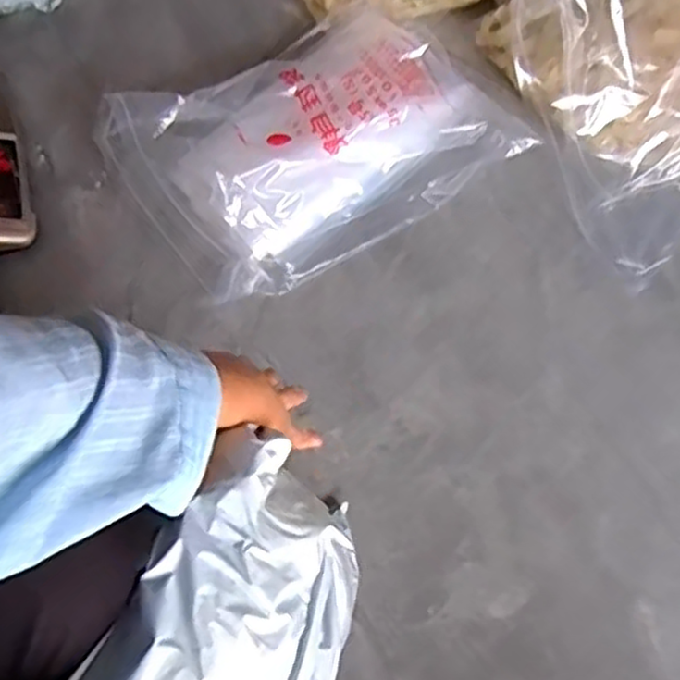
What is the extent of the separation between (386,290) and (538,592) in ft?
1.197

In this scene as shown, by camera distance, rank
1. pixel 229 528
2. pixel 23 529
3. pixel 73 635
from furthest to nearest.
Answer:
pixel 229 528, pixel 73 635, pixel 23 529

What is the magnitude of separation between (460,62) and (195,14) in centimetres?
35.6

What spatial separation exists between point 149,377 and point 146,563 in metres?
0.104

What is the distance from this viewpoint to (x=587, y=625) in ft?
2.429

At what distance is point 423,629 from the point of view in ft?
2.379

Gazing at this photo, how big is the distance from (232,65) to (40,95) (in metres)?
0.248

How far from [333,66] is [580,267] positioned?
383 mm

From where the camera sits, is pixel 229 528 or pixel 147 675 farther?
pixel 229 528

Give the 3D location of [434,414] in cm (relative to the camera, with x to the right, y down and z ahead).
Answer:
(10.4, 8.2, 81.0)

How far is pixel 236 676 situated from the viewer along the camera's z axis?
1.245 ft

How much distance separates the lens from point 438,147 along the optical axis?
0.885m

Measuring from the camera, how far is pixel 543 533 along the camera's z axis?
0.768 metres

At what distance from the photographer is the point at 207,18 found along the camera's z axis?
0.969 meters

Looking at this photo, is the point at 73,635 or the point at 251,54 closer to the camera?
the point at 73,635

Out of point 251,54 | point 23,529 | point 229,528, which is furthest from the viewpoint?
point 251,54

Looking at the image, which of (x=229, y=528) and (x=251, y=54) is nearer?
(x=229, y=528)

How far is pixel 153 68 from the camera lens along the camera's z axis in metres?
0.971

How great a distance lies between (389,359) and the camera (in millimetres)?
826

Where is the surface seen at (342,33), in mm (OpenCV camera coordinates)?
(3, -386, 933)

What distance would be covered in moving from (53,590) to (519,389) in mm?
594

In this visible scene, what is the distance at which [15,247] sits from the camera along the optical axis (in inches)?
32.55

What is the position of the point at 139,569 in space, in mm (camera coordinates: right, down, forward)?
(-106, 121, 385)
